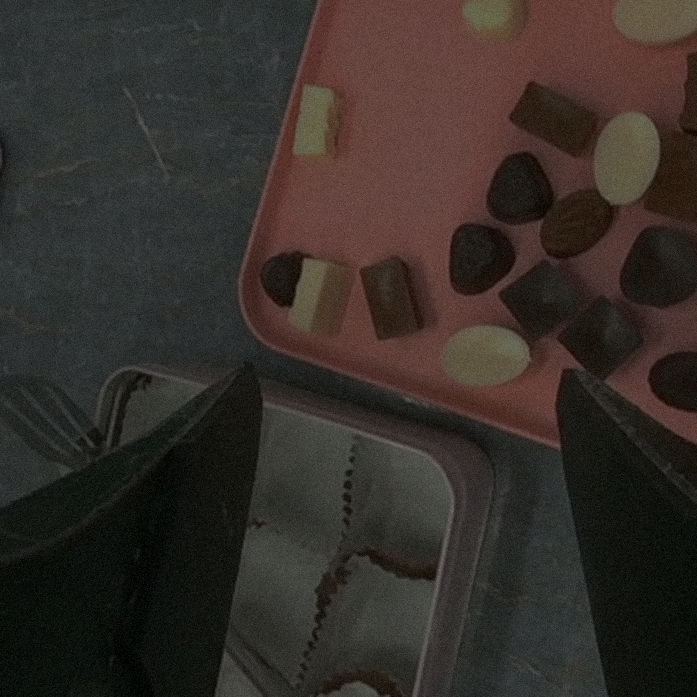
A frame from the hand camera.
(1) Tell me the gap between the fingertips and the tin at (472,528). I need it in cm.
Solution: 19.8
